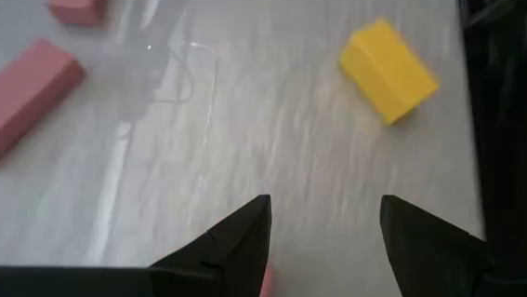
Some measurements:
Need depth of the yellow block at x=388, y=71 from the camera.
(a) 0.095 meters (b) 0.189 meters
(b)
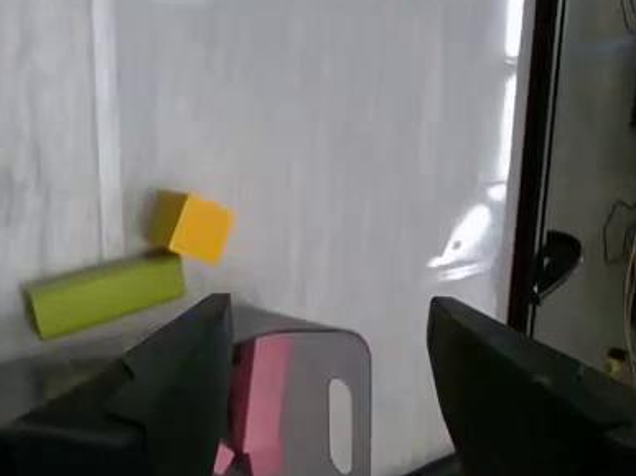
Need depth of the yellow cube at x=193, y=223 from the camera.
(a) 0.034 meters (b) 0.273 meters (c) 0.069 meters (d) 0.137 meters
(b)
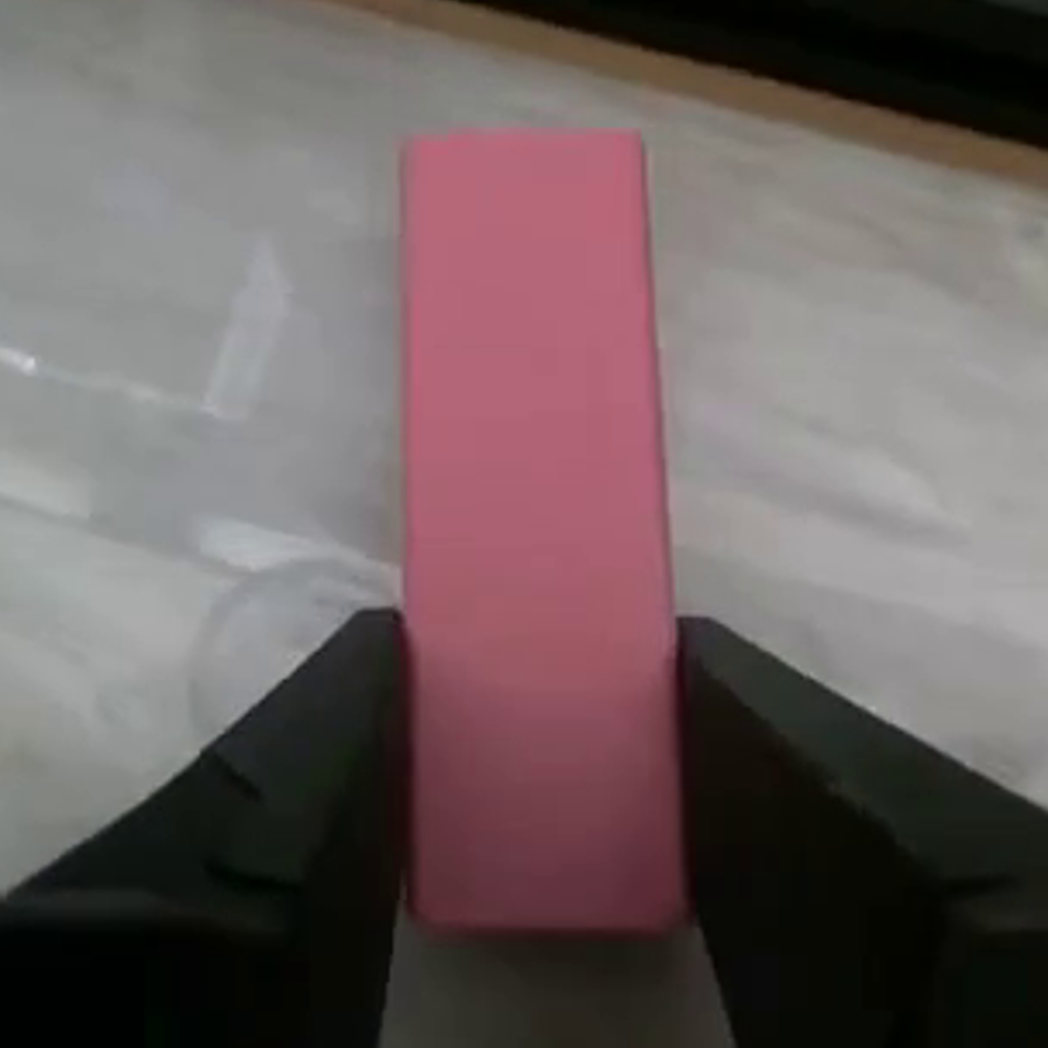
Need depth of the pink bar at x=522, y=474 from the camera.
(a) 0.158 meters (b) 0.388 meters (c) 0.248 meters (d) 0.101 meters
(d)
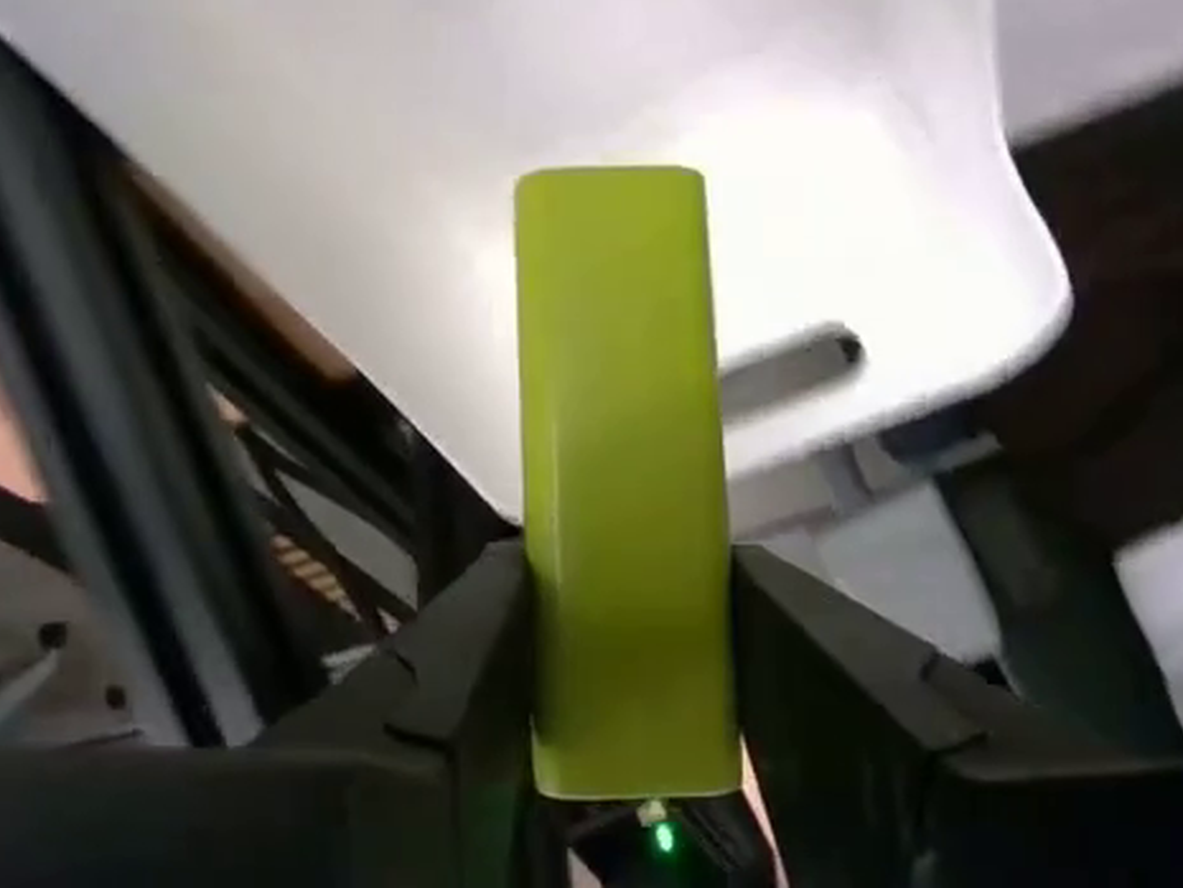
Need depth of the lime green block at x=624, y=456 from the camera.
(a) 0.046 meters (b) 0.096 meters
(b)
